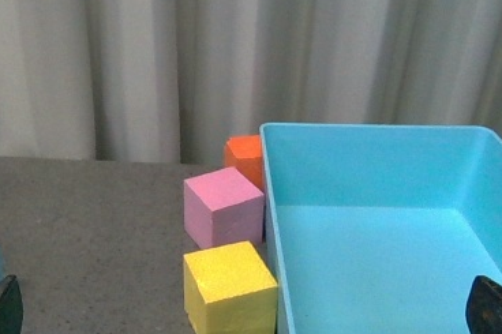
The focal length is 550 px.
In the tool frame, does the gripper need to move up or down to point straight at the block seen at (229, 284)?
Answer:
down
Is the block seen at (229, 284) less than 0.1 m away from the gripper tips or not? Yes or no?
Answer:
no
